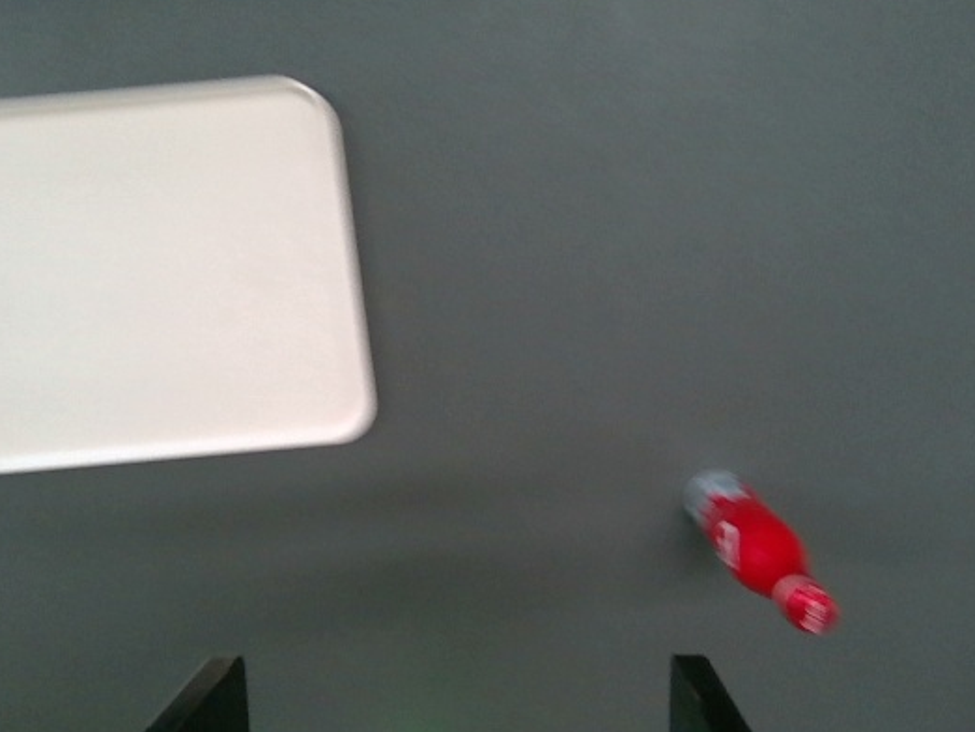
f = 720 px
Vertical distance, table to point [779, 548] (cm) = 13.0
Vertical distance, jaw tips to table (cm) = 42.1
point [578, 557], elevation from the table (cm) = 0.0
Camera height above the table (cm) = 55.7
